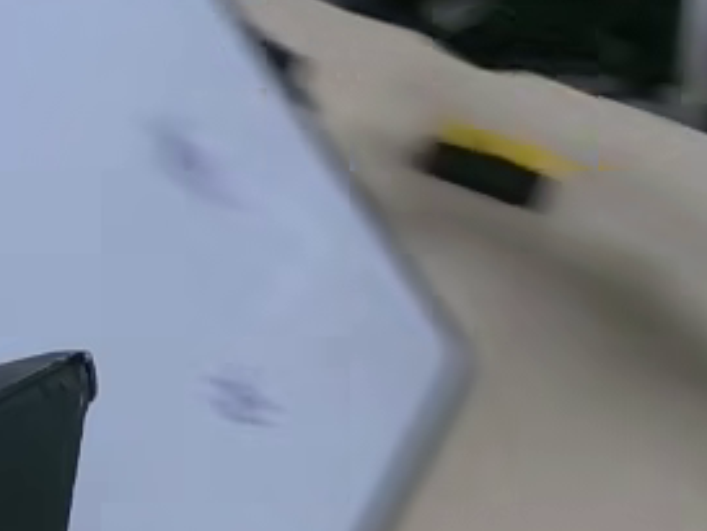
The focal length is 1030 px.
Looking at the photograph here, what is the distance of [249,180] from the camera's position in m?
0.324

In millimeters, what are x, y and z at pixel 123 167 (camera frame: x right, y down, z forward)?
(-62, -27, 278)

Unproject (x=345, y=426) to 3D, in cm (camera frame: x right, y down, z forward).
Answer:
(-0.2, 4.8, 30.7)

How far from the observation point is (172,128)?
0.303 meters

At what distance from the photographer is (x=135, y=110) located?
0.293 metres

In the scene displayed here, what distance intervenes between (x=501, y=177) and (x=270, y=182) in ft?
0.645

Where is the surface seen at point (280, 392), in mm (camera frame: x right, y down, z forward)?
(-21, 36, 291)

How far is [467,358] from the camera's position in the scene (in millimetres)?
370

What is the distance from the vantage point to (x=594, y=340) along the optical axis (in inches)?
15.94

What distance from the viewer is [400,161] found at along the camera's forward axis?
50.9 centimetres

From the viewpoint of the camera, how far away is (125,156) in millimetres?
281

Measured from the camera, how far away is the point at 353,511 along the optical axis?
0.952 feet

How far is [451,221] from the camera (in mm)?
465

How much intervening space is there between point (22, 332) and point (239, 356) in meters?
0.072
